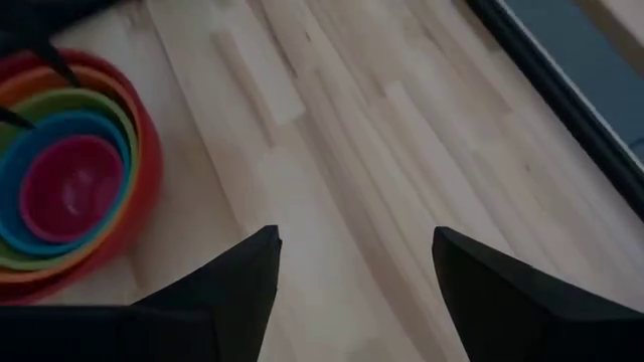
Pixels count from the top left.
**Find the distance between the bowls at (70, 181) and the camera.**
0.387 m

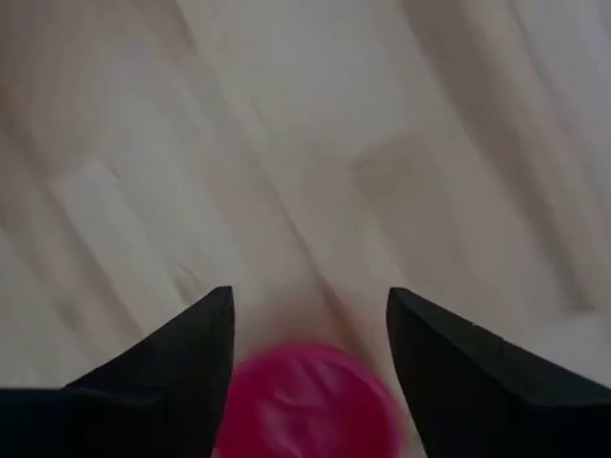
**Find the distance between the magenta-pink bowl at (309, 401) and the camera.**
0.265 m

